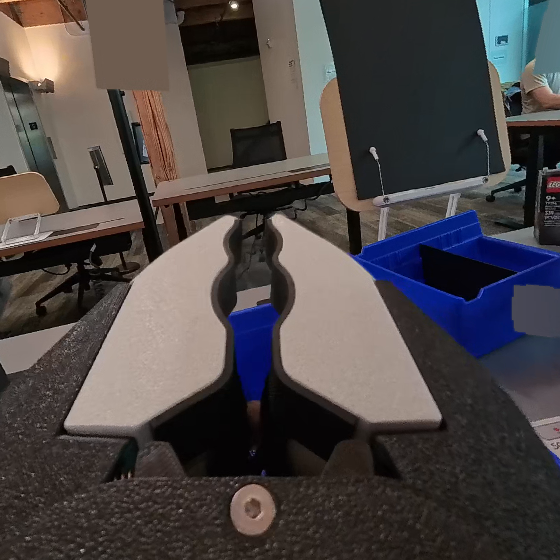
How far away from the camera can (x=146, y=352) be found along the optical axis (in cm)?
7.7

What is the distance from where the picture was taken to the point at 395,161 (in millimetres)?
660

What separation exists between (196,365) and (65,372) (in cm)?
2.5

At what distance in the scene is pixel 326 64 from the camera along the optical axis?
4526mm

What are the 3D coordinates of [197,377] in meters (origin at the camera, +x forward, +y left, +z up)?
(0.073, 0.016, -0.018)

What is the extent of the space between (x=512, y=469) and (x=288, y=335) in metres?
0.042

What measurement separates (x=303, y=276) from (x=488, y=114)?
0.760 meters

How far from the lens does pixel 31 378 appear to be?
0.233 ft

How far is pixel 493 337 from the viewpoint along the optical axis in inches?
19.28

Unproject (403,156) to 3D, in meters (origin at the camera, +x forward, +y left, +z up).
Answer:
(0.662, -0.213, 0.219)

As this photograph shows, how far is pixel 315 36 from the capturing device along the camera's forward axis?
4374mm

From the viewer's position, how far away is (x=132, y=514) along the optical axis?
2.02 inches

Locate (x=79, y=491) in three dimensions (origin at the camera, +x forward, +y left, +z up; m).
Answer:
(0.057, 0.030, -0.030)

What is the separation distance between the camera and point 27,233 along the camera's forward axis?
5.641ft

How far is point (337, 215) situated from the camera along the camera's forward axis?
3893 mm
